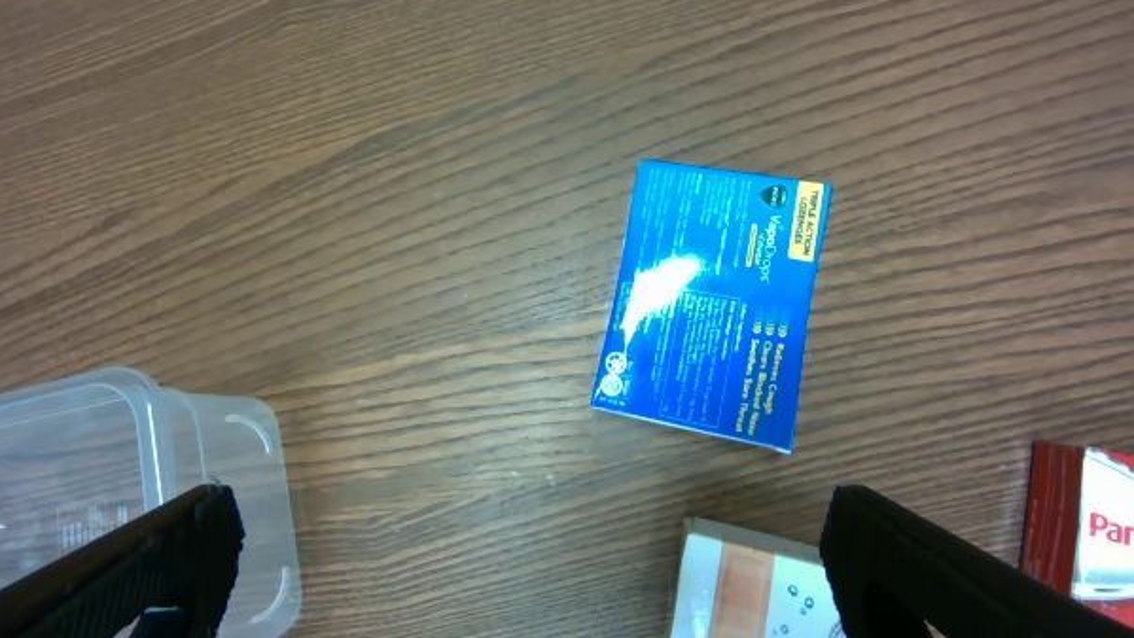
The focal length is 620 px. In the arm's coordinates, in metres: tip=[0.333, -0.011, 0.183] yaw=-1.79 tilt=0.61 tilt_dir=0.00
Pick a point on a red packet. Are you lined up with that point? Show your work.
Red packet: at (1087, 513)
Where the gripper would land, going straight down: (586, 438)
Error right in the image ≈ 0.182 m
Error up in the image ≈ -0.022 m
Image right, in the arm's axes = (cos(yaw), sin(yaw)) = (cos(-1.79), sin(-1.79)) = (-0.217, -0.976)
Image up, in the arm's axes = (-sin(yaw), cos(yaw)) = (0.976, -0.217)
Move = error right * image right + error up * image up = 0.182 * (-0.217, -0.976) + (-0.022) * (0.976, -0.217) = (-0.061, -0.173) m
New position = tip + move = (0.333, -0.011) + (-0.061, -0.173) = (0.272, -0.184) m
Distance to move = sqrt((-0.061)^2 + (-0.173)^2) = 0.183 m
Lined up (within 0.02 m)? 0.183 >= 0.02, so no
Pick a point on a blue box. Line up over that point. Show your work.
Blue box: at (718, 307)
Where the gripper would land, going straight down: (586, 438)
Error right in the image ≈ 0.058 m
Error up in the image ≈ 0.057 m
Image right, in the arm's axes = (cos(yaw), sin(yaw)) = (cos(-1.79), sin(-1.79)) = (-0.217, -0.976)
Image up, in the arm's axes = (-sin(yaw), cos(yaw)) = (0.976, -0.217)
Move = error right * image right + error up * image up = 0.058 * (-0.217, -0.976) + 0.057 * (0.976, -0.217) = (0.043, -0.069) m
New position = tip + move = (0.333, -0.011) + (0.043, -0.069) = (0.376, -0.080) m
Distance to move = sqrt(0.043^2 + (-0.069)^2) = 0.081 m
Lined up before moving (within 0.02 m)? 0.081 >= 0.02, so no
